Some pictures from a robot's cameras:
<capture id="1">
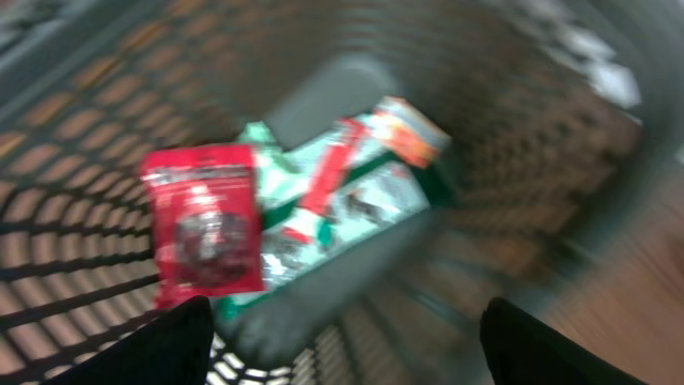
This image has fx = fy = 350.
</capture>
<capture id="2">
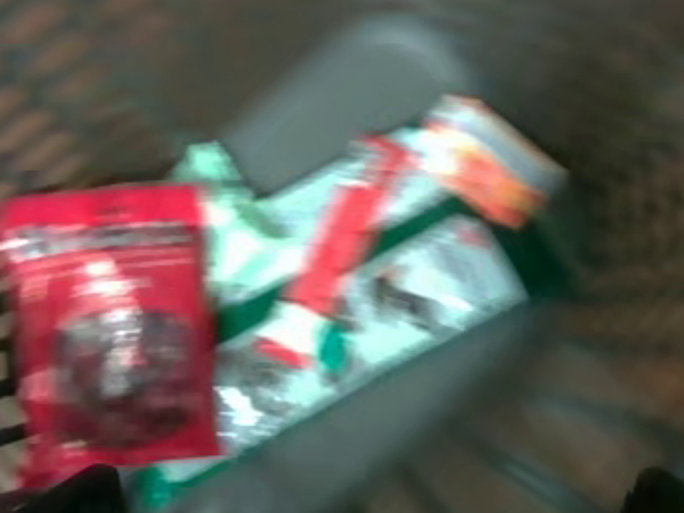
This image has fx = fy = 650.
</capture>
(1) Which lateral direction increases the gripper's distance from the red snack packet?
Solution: right
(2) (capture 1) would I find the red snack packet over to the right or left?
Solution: left
